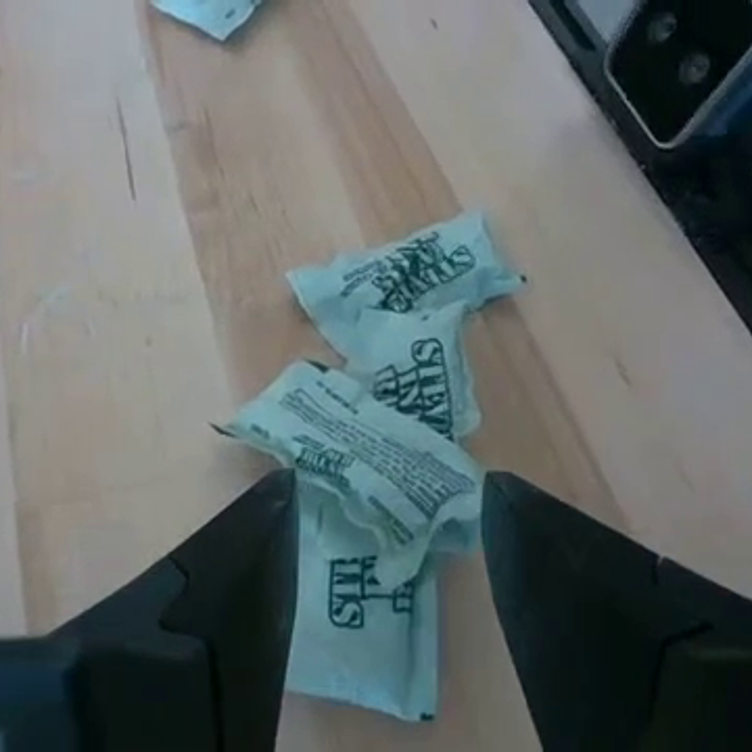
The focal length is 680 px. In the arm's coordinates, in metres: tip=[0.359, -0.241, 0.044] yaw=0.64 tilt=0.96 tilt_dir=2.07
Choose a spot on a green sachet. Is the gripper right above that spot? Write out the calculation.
Green sachet: pixel (360, 464)
Where the gripper would land: (374, 530)
Error right in the image ~ -0.002 m
Error up in the image ~ 0.013 m
Image right, in the arm's axes = (cos(yaw), sin(yaw)) = (cos(0.64), sin(0.64)) = (0.802, 0.597)
Image up, in the arm's axes = (-sin(yaw), cos(yaw)) = (-0.597, 0.802)
Move = error right * image right + error up * image up = -0.002 * (0.802, 0.597) + 0.013 * (-0.597, 0.802) = (-0.009, 0.009) m
Target = tip + move = (0.359, -0.241) + (-0.009, 0.009) = (0.350, -0.232) m
Length of the move = sqrt((-0.009)**2 + 0.009**2) = 0.013 m
Lined up (within 0.02 m)? 0.013 < 0.02, so yes
